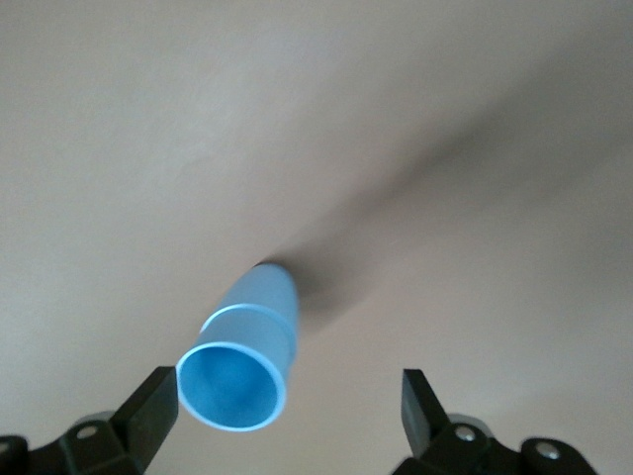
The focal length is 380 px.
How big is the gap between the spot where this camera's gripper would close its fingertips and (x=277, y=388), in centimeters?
11.8

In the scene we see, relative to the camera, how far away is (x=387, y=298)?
400mm

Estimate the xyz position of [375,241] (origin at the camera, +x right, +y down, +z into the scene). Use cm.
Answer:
(5.5, 0.3, 37.8)

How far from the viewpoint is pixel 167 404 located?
0.14 metres

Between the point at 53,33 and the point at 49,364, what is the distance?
14.27 inches

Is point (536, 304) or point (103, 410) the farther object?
point (103, 410)

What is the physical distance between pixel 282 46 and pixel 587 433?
1.797 ft

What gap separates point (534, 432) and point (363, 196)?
1.195 feet

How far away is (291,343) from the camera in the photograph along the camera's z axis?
0.29 meters

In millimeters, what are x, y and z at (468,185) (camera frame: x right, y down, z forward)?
(138, -50, 354)

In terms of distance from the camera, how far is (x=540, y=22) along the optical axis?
304 millimetres

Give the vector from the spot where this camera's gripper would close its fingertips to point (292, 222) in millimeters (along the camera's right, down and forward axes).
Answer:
(-15, -76, 210)

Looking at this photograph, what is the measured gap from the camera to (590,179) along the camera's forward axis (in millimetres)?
347

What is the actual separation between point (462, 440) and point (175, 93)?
13.36 inches

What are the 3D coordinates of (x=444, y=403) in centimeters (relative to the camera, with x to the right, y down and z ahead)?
(14.8, 19.3, 44.7)

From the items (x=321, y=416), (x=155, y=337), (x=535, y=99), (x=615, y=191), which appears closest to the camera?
(x=535, y=99)

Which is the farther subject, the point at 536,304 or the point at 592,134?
the point at 536,304

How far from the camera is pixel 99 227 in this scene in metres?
0.39

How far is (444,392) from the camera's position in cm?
44.2

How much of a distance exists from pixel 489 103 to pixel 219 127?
0.24 metres

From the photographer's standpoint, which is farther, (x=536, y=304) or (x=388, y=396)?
(x=388, y=396)

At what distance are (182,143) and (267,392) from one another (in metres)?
0.23

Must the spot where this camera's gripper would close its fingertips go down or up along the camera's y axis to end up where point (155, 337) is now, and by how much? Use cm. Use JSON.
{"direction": "down", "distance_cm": 5.2}

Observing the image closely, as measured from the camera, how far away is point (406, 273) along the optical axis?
15.31 inches

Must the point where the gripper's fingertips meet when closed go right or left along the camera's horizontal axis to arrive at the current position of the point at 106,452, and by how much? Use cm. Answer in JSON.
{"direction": "left", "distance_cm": 4.4}

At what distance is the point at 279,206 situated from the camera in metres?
0.37

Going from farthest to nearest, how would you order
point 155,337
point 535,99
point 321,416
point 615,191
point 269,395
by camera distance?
point 321,416 > point 155,337 > point 615,191 > point 535,99 > point 269,395
